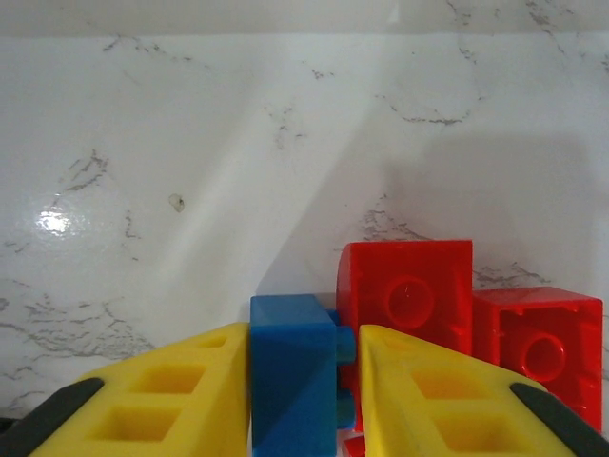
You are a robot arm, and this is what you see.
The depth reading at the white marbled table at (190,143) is 108 mm.
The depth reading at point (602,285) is 125 mm.
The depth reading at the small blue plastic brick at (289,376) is 83 mm.
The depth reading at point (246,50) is 108 mm.
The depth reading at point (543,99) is 120 mm.
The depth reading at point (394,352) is 75 mm.
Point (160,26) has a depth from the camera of 105 mm.
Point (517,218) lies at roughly 120 mm from the camera.
